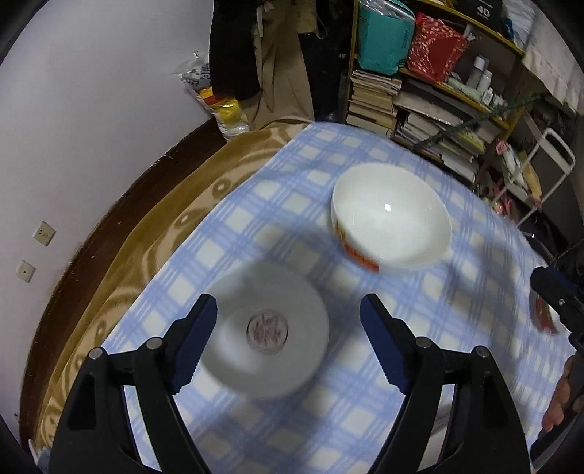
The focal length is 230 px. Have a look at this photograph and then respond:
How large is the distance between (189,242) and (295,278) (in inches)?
6.35

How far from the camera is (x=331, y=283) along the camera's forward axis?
22.9 cm

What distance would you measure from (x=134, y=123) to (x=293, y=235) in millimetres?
863

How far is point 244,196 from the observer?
0.296m

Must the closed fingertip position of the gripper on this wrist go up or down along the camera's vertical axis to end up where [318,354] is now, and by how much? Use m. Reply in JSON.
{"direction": "down", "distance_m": 0.055}

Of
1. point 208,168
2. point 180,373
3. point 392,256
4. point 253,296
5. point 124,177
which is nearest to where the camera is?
point 180,373

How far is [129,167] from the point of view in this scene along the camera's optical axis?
75.7 centimetres

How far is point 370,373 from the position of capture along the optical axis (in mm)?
183

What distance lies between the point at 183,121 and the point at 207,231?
0.869 meters

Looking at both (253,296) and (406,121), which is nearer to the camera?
(253,296)

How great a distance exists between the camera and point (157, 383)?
48 mm

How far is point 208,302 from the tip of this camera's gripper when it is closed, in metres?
0.050

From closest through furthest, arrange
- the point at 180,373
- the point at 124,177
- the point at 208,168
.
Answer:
the point at 180,373 < the point at 208,168 < the point at 124,177

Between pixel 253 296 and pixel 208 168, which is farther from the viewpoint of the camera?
pixel 208 168

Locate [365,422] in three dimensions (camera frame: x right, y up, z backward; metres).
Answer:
(0.077, -0.186, -0.160)

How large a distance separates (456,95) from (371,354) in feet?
2.893

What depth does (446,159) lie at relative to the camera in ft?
2.488

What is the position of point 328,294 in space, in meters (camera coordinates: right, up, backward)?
(0.041, -0.058, -0.223)

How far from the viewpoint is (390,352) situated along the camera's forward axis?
0.071 meters

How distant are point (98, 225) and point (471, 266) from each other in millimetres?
1202

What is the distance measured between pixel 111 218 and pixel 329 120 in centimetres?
109.5

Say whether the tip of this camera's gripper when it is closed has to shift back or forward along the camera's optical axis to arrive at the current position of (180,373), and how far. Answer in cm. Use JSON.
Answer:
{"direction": "back", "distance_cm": 6.9}

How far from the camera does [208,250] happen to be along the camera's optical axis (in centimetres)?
26.2

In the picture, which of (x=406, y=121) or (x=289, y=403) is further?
(x=406, y=121)

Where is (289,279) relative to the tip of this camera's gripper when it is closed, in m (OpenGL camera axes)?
(0.000, 0.000, -0.055)

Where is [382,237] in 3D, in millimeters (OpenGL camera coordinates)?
(113, 0, -255)

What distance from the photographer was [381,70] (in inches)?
23.43
